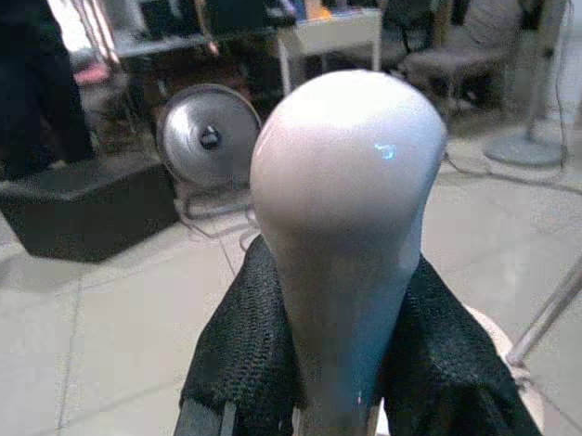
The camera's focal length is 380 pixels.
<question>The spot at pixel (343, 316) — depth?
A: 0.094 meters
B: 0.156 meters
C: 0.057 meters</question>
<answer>C</answer>
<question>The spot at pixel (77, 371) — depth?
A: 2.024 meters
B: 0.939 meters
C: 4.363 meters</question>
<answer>B</answer>
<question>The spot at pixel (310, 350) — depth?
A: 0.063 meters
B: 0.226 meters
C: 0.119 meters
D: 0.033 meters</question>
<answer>A</answer>
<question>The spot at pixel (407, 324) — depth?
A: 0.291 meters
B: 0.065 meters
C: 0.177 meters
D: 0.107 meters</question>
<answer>B</answer>
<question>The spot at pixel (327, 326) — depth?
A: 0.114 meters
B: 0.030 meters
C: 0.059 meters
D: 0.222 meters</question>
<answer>C</answer>
